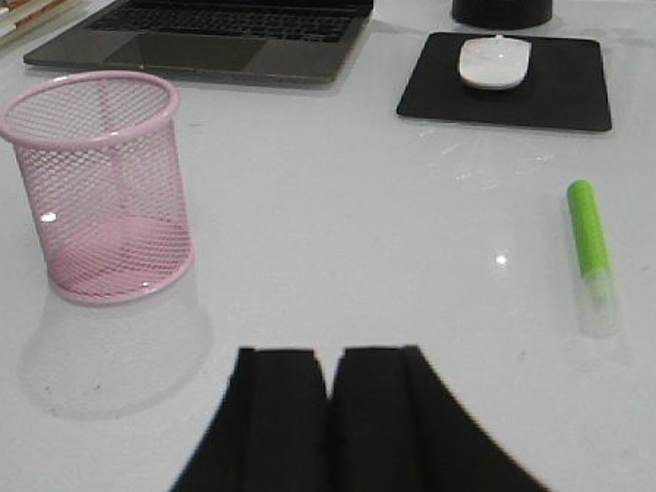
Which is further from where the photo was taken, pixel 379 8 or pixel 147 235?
pixel 379 8

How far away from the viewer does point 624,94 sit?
1.947ft

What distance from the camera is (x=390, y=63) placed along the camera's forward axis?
2.189ft

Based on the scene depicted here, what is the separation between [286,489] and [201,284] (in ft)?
1.057

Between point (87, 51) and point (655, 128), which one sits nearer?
point (655, 128)

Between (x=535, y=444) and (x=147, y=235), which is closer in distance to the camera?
(x=535, y=444)

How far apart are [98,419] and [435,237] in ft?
0.701

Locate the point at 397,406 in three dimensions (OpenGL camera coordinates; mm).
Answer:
(10, -22, -103)

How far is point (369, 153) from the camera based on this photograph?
522mm

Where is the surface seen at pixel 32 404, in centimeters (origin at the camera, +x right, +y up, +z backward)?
(-13.4, -7.2, -33.2)

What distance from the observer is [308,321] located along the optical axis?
373mm

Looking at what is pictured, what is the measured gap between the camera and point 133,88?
0.399 meters

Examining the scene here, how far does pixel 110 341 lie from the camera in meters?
0.364

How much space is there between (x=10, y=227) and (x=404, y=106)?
1.013ft

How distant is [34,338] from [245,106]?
29.2 cm

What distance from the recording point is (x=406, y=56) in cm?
68.4

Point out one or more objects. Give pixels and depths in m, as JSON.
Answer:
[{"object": "green marker", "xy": [587, 240], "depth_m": 0.401}]

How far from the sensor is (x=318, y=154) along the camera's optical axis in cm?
52.2
